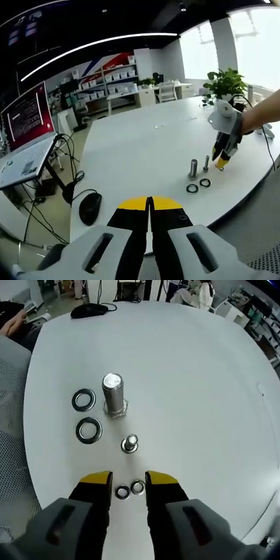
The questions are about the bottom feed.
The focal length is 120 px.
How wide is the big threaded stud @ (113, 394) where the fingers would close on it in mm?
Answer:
18 millimeters
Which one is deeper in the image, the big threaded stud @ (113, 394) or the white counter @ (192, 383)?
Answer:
The white counter
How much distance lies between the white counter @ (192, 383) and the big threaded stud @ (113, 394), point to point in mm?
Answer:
151 millimeters
